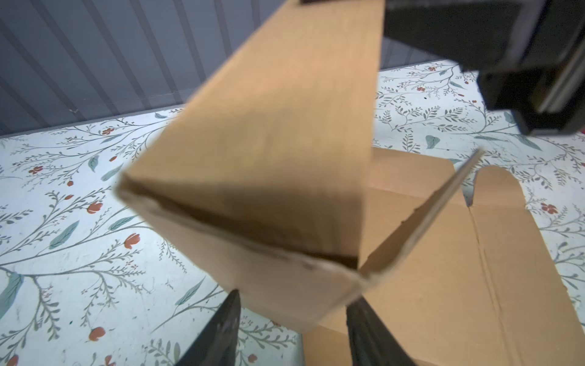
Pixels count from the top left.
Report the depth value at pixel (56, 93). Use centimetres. 33.9 cm
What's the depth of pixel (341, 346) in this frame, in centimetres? 15.1 cm
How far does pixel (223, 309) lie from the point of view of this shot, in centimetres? 7.9 cm
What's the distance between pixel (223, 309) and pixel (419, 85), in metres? 0.462 m
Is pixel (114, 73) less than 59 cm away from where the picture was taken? yes
